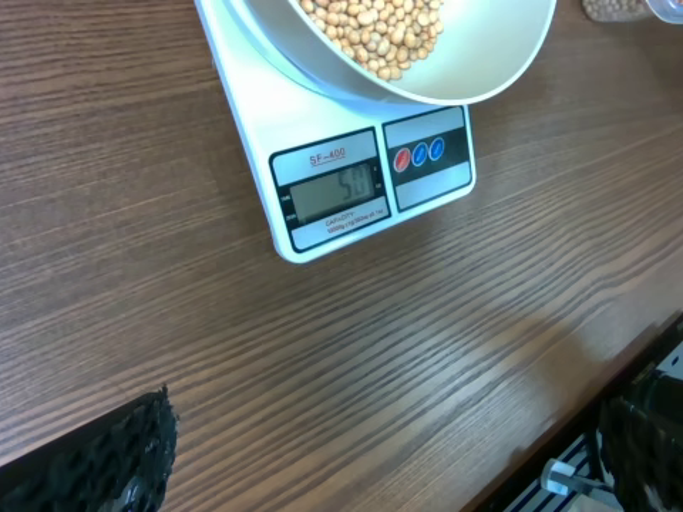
Give an estimate of the distance between the display located at <339, 189> and the white bowl located at <494, 34>.
About 5 in.
Could you estimate how far the white bowl is from the camera?
About 10 in.
Could you estimate how far the display is from the camera?
About 10 in.
Would the display go between two walls 2 in apart?
Yes.
